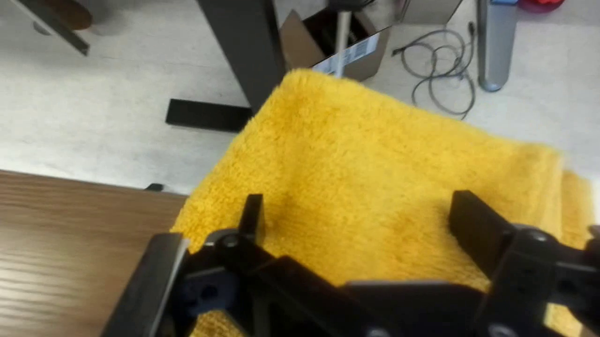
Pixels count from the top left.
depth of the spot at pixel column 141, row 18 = 105 cm
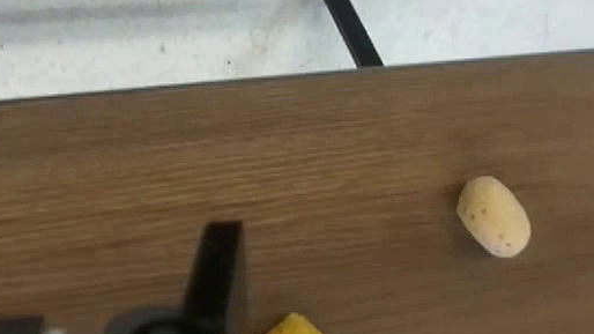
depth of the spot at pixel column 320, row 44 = 121 cm
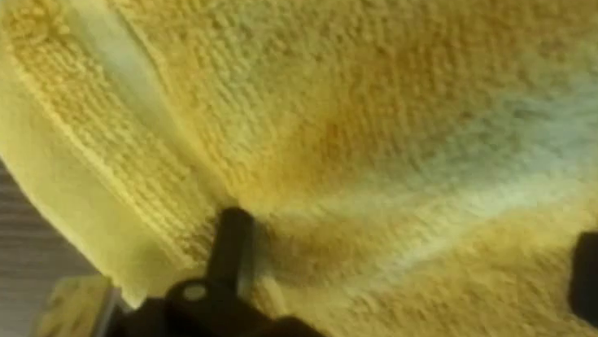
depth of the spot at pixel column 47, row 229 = 19 cm
